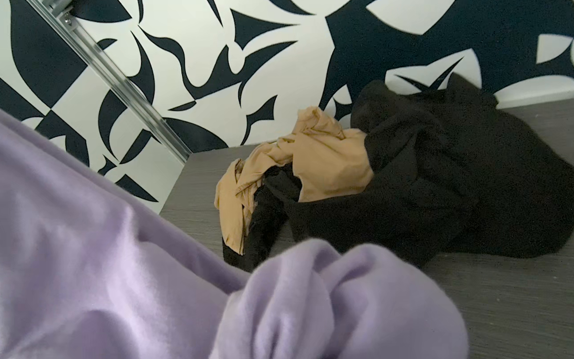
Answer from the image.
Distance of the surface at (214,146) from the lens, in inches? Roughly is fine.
30in
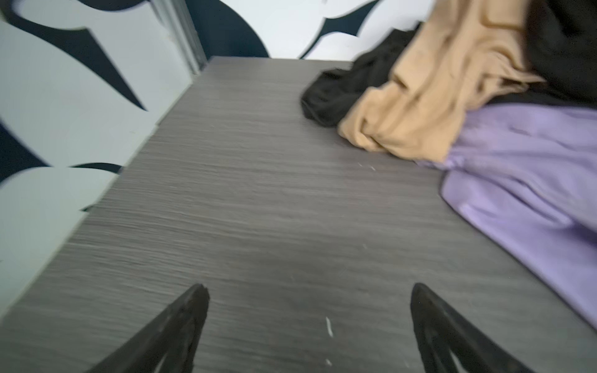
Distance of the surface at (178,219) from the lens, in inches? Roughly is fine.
8in
